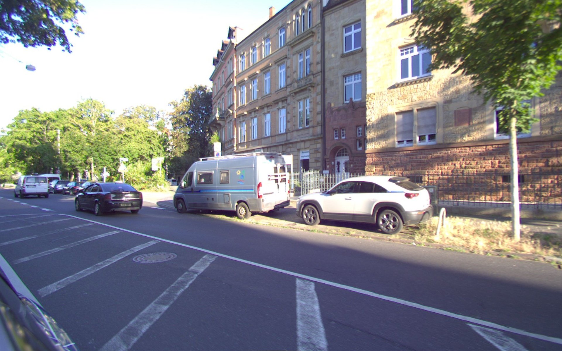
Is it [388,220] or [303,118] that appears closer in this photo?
[388,220]

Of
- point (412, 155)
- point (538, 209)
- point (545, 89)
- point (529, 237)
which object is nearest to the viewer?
point (545, 89)

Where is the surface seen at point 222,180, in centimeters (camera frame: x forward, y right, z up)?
(1205, -225, -26)

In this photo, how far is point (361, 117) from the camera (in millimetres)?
19511

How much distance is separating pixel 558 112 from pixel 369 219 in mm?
10326

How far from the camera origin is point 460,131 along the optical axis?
1427 centimetres

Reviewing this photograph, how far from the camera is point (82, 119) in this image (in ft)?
153

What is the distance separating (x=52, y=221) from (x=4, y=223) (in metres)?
1.56

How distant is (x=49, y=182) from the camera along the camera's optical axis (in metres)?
24.3

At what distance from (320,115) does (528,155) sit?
12.5 metres

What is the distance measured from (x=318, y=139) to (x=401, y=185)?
1417 centimetres

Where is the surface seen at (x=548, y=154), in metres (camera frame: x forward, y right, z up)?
(12.17, 11.32, 0.81)

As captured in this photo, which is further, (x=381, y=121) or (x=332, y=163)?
(x=332, y=163)

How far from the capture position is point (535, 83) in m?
6.45

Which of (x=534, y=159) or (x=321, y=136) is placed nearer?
(x=534, y=159)

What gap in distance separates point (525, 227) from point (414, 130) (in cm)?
836

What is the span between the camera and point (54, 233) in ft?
25.4

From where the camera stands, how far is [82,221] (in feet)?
33.1

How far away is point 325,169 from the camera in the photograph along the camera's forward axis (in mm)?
21534

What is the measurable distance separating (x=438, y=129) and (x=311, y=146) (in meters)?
9.38

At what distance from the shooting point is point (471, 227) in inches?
300

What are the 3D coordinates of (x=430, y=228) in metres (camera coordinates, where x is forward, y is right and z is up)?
(7.92, 4.17, -1.41)

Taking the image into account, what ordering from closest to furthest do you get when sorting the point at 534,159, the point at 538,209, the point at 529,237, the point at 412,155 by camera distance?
the point at 529,237 → the point at 538,209 → the point at 534,159 → the point at 412,155
